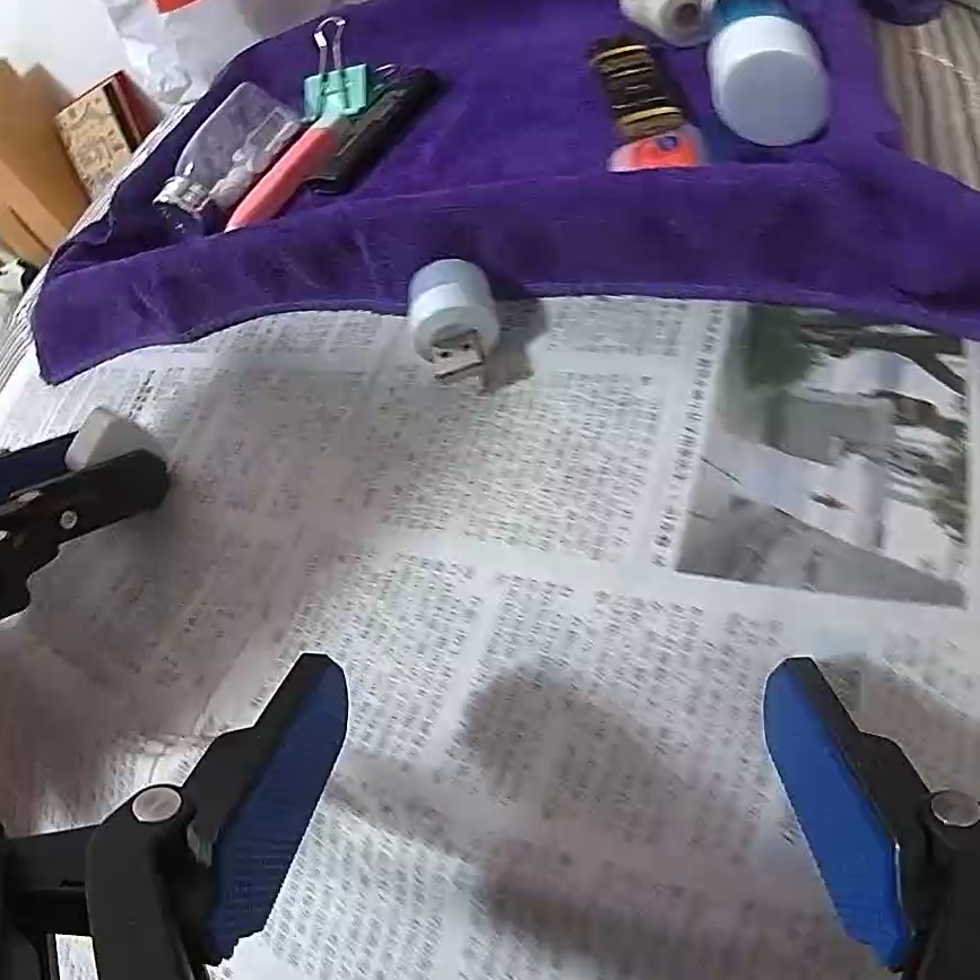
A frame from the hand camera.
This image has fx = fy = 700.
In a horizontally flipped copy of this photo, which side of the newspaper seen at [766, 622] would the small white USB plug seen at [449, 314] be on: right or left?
right
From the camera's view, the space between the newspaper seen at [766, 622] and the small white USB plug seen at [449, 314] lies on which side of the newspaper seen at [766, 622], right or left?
left
